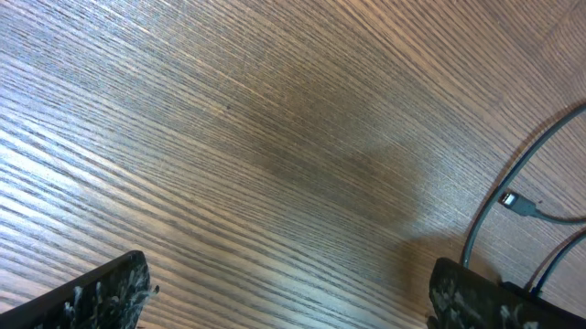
(1) Say the depth of the surface at column 218, row 244. (in mm) Return JSON.
Solution: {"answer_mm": 170}
(2) For this image, determine the depth of the surface at column 143, row 107. (in mm) Return JSON.
Solution: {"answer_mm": 138}
(3) what's the real distance the surface at column 62, row 171 to the surface at column 80, row 46
(in mm) Return JSON.
Solution: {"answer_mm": 59}
